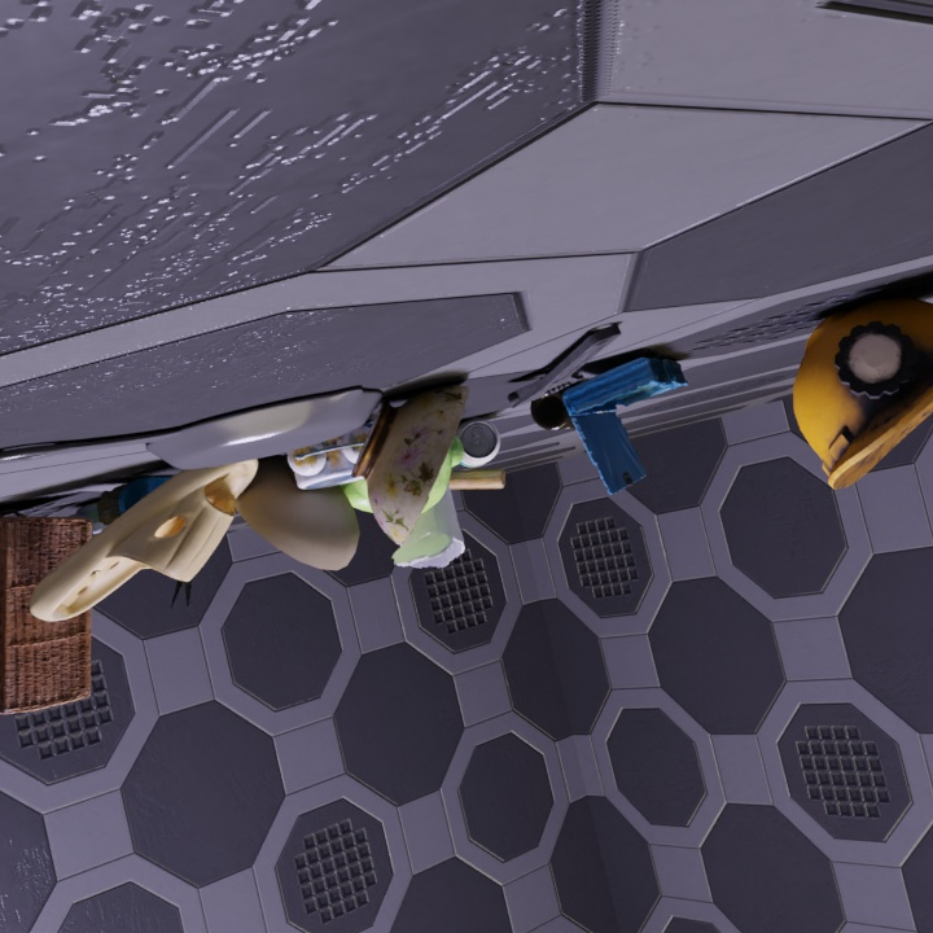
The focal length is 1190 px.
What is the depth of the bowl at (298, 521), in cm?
121.5
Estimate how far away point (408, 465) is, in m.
0.973
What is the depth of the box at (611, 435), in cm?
119.7
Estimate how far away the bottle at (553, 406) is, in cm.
130.5
